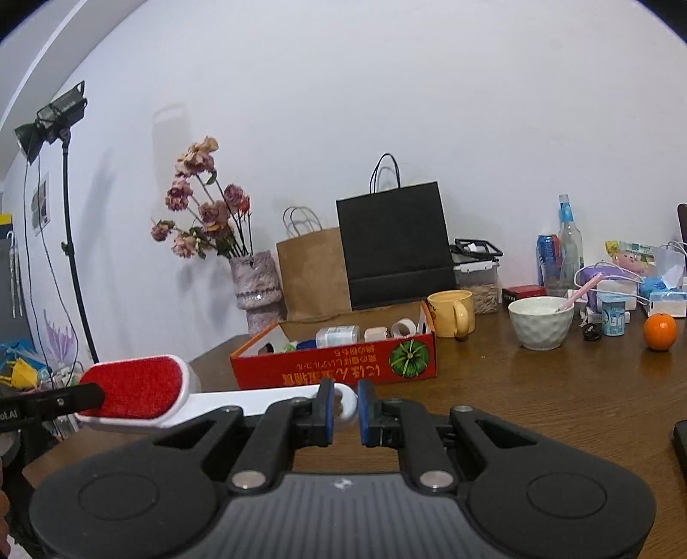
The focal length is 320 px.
Between pixel (123, 373) and pixel (546, 254), the more distant from the lens is pixel (546, 254).
Measured from the camera, the closer of pixel (399, 324) and pixel (156, 252) is pixel (399, 324).
The depth at pixel (435, 314) is 24.4 inches.
The distance from pixel (451, 395) to pixel (178, 324) is 42.1 inches.
